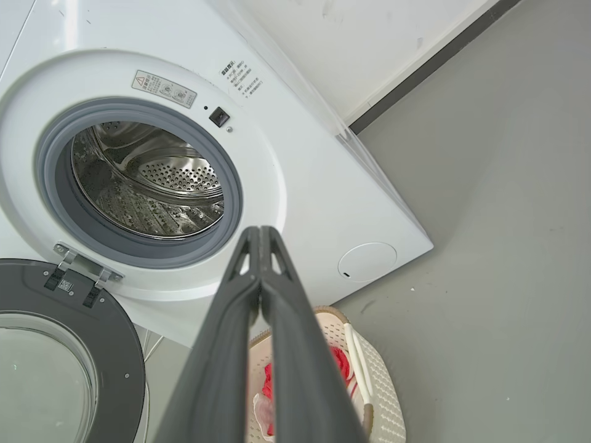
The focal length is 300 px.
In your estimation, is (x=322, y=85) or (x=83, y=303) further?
(x=322, y=85)

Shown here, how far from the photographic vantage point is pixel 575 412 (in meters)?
0.400

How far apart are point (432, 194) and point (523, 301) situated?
300 millimetres

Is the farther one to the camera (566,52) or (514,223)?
(566,52)

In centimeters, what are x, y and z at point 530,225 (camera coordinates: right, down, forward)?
(40.1, 0.7, 56.5)

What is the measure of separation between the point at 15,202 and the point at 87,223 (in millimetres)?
121

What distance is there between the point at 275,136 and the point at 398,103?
29.46 inches

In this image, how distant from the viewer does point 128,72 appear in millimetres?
366

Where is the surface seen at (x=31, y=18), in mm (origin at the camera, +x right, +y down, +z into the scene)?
(-308, -240, 304)

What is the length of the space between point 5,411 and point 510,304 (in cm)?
81.8

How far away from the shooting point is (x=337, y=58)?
0.926m

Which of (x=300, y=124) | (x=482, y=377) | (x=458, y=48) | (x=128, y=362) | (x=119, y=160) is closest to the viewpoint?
(x=300, y=124)

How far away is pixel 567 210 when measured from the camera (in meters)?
0.539

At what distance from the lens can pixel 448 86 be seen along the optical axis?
90.9 centimetres

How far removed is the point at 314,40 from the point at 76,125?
0.727 meters

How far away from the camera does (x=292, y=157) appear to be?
45.6 cm

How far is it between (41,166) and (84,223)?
134 mm

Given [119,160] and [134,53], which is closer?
[134,53]

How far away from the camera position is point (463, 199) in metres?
0.681

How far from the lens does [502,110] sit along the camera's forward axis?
73.6cm

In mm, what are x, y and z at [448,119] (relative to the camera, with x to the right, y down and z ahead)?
(393, -267, 837)

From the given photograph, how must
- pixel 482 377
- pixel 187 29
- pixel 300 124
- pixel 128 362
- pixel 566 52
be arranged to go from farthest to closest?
1. pixel 566 52
2. pixel 128 362
3. pixel 482 377
4. pixel 300 124
5. pixel 187 29

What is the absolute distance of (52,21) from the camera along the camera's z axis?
0.308 meters
